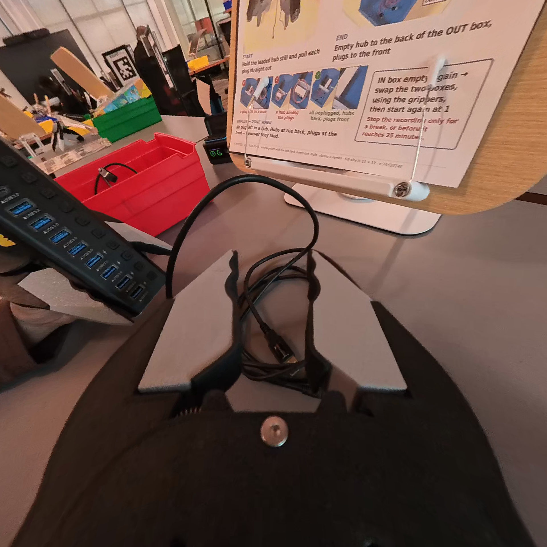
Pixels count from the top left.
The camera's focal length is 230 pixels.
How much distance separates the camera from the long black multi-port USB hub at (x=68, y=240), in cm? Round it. 18 centimeters
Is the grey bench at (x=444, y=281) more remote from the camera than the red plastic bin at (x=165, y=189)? nope
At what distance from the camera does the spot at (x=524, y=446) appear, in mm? 141 millimeters
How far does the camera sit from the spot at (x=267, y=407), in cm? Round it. 19 centimeters
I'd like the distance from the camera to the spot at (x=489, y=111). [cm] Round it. 16 centimeters
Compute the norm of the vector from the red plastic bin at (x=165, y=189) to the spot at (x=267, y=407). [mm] 352 millimeters
